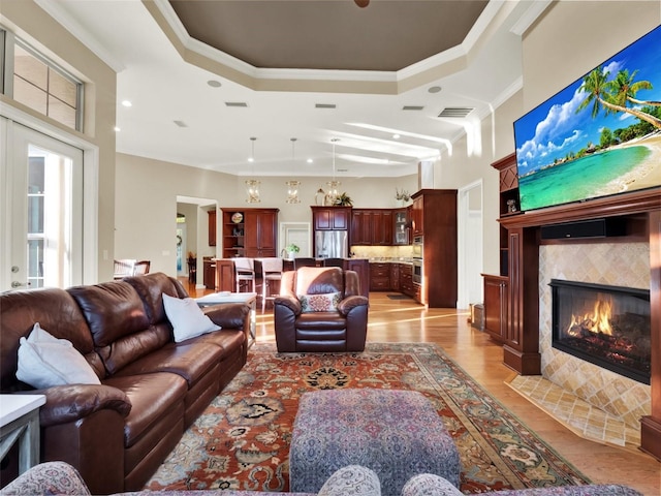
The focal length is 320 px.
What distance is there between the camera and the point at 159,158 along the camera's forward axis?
813 centimetres

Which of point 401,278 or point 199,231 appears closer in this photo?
point 401,278

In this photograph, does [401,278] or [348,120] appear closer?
[348,120]

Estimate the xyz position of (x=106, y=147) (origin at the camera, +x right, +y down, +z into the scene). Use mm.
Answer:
(-2579, -1161, 3711)

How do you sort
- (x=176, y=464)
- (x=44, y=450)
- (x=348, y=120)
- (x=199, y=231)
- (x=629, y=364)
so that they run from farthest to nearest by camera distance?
(x=199, y=231) > (x=348, y=120) > (x=629, y=364) > (x=176, y=464) > (x=44, y=450)

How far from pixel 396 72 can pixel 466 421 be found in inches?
173

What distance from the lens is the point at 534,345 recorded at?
317 centimetres

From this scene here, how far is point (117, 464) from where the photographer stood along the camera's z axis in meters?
1.43

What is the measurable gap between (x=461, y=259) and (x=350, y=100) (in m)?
3.77

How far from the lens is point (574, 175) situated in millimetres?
2342

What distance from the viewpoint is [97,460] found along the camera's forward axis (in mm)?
1333

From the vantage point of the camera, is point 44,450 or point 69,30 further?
point 69,30

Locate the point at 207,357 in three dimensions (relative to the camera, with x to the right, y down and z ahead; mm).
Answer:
(-907, 800, 2363)

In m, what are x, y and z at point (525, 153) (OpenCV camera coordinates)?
(1.71, -0.83, 2.83)

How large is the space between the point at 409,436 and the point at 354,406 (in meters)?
0.34

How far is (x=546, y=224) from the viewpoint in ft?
9.28

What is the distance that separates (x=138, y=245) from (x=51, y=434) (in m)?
7.47

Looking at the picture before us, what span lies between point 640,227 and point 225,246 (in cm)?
908

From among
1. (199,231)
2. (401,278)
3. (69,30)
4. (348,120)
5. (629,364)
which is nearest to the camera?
(629,364)

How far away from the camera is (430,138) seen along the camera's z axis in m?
6.59

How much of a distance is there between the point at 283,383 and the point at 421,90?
4.18 m

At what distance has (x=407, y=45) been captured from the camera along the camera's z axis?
4023mm

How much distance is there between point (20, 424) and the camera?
1.19m
